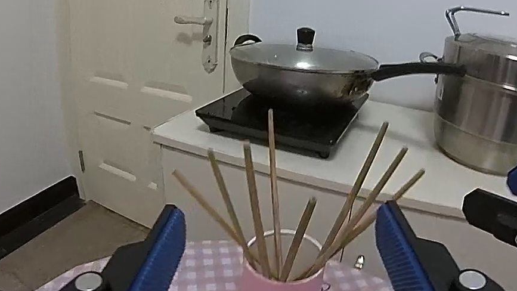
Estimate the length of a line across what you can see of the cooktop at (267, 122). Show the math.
Physical span: about 27.6 cm
Endpoints: (202, 120), (349, 126)
Span in pixels = sqrt((349 - 202)^2 + (126 - 120)^2) = 147 px
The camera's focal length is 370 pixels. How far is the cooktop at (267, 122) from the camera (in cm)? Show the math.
Distance from the camera = focal length * physical span / span in pixels = 370 * 27.6 / 147 = 69.5 cm
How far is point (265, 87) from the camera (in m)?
0.705
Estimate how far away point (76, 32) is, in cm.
139.9
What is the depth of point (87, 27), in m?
1.366
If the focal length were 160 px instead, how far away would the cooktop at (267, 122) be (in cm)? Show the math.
Distance from the camera = focal length * physical span / span in pixels = 160 * 27.6 / 147 = 30.0 cm
